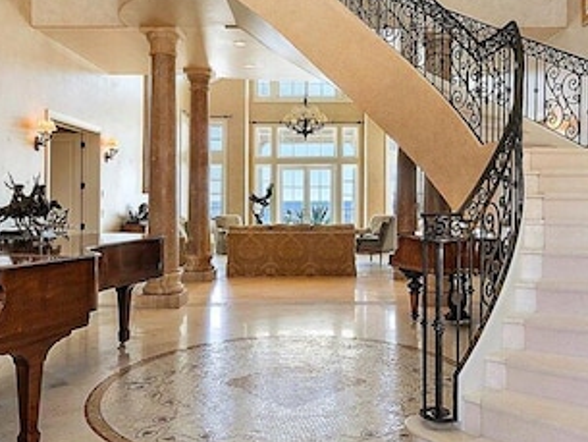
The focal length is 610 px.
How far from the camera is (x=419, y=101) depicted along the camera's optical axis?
5686mm

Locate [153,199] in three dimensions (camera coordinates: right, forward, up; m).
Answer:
(-1.69, 7.49, 0.27)

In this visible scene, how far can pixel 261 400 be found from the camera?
165 inches

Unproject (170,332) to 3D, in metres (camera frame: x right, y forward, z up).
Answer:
(-1.21, 6.21, -1.10)

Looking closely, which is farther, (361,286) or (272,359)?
(361,286)

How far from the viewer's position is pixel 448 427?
315 centimetres

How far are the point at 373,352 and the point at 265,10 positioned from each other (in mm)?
3426

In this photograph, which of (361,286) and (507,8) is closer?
(507,8)

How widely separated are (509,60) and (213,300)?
4.65 m

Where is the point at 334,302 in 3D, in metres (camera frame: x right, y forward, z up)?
(0.53, 7.80, -1.01)

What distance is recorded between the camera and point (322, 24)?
5921 millimetres

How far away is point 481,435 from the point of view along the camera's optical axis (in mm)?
2999

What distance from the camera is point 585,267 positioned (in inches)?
134

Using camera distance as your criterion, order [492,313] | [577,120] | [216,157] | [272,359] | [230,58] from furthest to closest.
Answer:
1. [216,157]
2. [230,58]
3. [577,120]
4. [272,359]
5. [492,313]

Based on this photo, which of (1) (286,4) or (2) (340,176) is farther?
(2) (340,176)

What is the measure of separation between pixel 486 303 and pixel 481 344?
1.27 ft

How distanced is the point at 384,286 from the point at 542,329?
236 inches

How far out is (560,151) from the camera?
466 centimetres

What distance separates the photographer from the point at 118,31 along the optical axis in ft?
25.0

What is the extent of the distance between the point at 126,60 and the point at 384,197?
8.74 metres

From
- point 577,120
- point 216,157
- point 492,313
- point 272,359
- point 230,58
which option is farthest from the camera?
point 216,157

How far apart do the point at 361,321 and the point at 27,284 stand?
4118 mm

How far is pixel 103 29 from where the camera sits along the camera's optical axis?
751 centimetres
